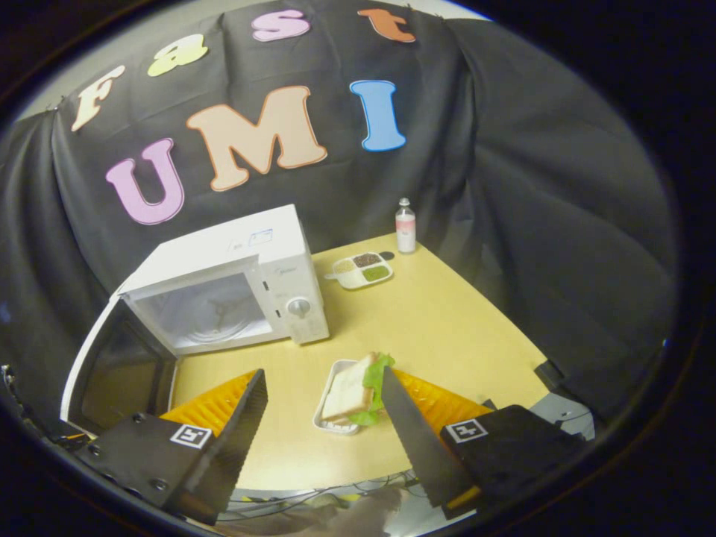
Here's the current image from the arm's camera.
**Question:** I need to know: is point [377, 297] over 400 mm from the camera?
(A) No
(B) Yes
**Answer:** B

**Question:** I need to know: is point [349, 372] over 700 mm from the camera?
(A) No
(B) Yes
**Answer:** A

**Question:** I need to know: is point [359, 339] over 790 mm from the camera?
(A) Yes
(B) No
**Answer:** B

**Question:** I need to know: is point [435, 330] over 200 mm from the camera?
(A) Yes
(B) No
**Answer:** A

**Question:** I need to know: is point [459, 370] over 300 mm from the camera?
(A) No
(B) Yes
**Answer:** B

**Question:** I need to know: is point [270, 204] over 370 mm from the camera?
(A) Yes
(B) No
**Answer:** A

